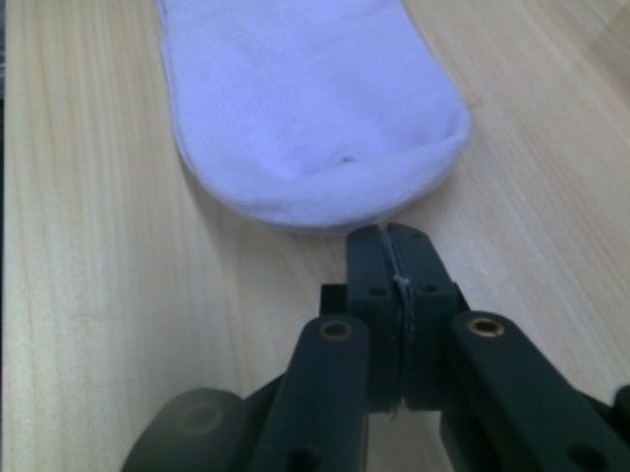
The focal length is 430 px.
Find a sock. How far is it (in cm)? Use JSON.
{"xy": [321, 118], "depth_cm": 12.1}
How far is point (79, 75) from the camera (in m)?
0.16
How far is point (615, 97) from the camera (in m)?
0.14
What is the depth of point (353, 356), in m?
0.06
